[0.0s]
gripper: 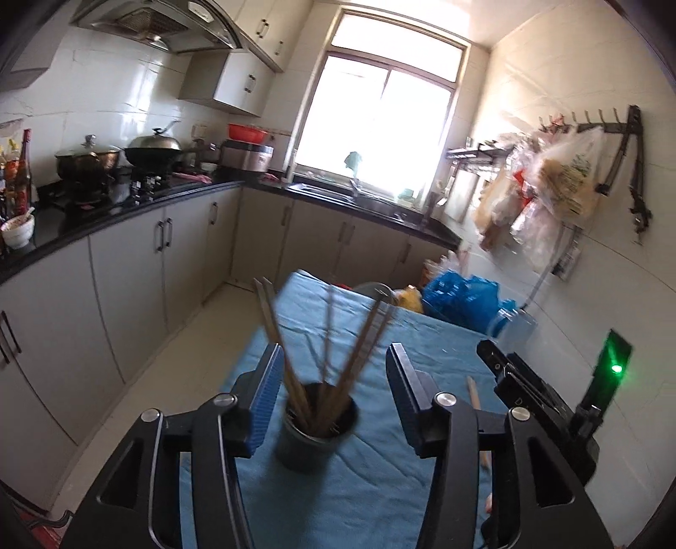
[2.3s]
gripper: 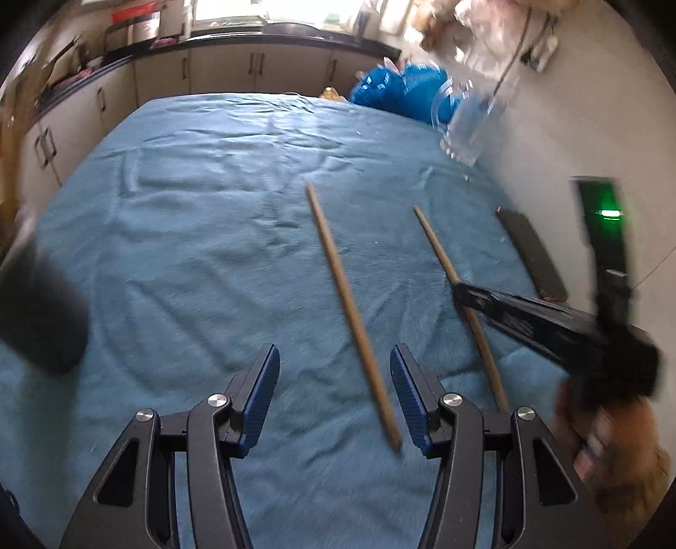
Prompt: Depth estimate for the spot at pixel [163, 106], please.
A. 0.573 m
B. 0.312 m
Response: B

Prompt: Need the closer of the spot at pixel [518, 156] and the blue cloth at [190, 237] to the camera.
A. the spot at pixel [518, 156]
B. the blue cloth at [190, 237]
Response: B

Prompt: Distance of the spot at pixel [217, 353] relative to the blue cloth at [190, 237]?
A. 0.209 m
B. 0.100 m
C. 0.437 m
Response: B

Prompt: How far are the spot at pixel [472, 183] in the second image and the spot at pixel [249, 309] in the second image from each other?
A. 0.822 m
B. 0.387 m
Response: B

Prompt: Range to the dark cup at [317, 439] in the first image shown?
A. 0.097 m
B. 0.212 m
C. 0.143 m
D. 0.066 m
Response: B

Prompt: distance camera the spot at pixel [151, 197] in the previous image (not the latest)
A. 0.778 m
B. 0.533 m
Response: A

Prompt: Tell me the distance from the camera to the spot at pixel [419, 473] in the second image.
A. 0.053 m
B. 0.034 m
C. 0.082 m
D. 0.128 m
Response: D

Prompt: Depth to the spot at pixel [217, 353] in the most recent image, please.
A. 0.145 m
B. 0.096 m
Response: A

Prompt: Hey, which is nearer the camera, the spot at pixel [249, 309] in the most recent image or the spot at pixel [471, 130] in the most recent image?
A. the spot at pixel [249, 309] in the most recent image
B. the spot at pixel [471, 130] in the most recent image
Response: A

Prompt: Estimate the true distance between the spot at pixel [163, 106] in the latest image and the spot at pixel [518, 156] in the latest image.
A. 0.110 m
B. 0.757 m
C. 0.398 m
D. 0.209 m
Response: B

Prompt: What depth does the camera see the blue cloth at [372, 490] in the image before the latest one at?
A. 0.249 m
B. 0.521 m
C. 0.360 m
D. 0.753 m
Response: A

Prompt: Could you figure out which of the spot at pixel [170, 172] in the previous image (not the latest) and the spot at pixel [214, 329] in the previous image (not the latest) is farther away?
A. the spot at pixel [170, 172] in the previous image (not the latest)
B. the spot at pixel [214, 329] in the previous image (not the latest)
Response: B

